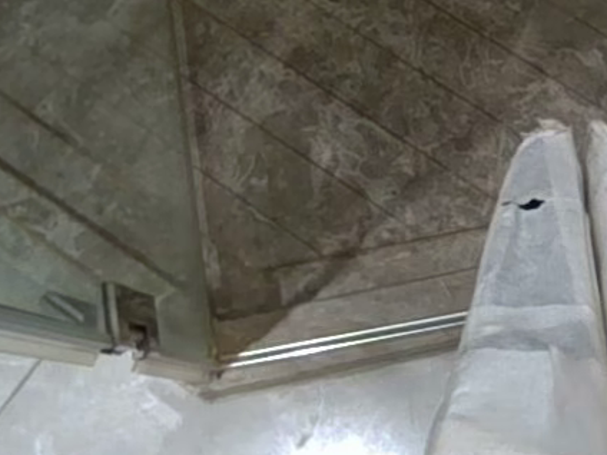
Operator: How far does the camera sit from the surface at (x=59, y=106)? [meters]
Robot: 0.778 meters.
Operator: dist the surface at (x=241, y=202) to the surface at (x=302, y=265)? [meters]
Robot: 0.069 meters.
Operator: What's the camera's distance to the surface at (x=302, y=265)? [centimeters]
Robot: 71.0 centimeters.
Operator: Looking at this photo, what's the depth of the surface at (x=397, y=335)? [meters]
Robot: 0.683 meters.
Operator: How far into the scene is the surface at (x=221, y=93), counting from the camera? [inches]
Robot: 29.8 inches.
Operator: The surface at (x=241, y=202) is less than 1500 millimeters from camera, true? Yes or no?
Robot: Yes.
